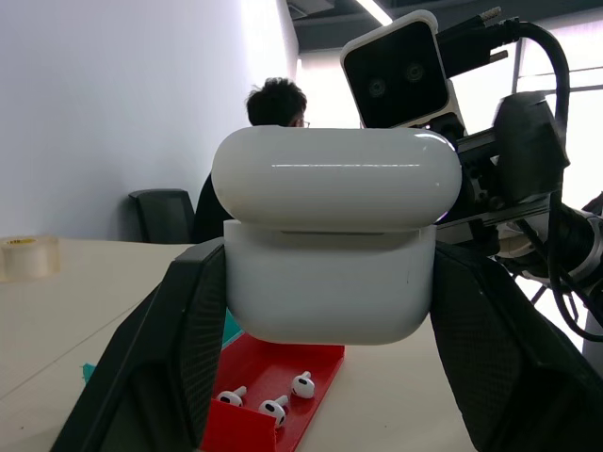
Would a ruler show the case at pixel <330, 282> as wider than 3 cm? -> yes
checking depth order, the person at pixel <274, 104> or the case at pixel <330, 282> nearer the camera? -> the case
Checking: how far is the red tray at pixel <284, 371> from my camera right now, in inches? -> 13.3 in
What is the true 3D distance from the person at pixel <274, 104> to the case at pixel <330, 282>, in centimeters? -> 105.1 cm
